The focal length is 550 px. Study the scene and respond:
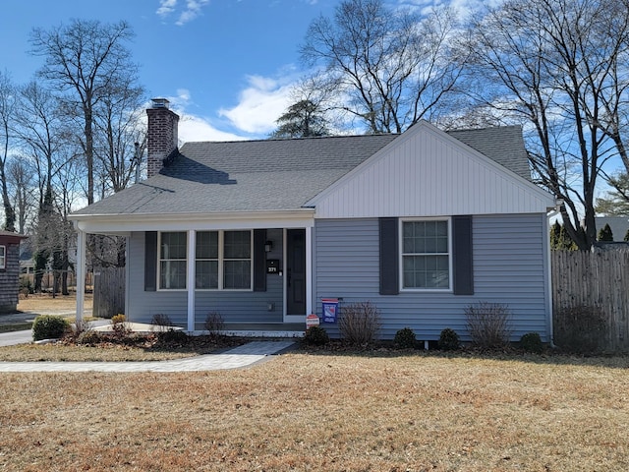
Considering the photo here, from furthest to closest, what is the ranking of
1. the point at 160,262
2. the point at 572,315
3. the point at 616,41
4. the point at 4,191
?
the point at 4,191 → the point at 616,41 → the point at 160,262 → the point at 572,315

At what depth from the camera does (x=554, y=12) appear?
758 inches

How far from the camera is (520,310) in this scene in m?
10.5

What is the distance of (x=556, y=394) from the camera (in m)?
6.52

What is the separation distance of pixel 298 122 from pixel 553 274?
24.4m

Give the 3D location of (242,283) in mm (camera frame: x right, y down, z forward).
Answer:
(-1709, 1128, 13070)

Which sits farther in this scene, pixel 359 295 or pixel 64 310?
pixel 64 310

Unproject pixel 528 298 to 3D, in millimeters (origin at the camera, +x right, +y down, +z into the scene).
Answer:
(4076, 1190, 10531)

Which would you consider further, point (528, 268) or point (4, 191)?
point (4, 191)

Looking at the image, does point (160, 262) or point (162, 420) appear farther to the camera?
point (160, 262)

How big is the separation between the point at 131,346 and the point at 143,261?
305cm

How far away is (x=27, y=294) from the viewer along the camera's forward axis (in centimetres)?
3406

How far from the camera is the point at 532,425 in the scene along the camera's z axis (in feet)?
17.3

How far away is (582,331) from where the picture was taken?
1027cm

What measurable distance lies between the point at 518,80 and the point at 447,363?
51.3ft

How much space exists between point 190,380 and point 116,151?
2771cm

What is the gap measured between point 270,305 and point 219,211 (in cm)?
275

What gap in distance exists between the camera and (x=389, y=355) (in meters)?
9.69

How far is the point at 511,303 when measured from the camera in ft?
34.7

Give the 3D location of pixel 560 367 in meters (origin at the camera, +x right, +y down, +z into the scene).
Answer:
(3.73, 1.99, 8.37)

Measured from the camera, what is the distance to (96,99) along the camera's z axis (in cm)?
3159

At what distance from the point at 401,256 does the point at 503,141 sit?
14.2 feet

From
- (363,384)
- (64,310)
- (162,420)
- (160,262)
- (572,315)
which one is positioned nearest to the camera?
(162,420)
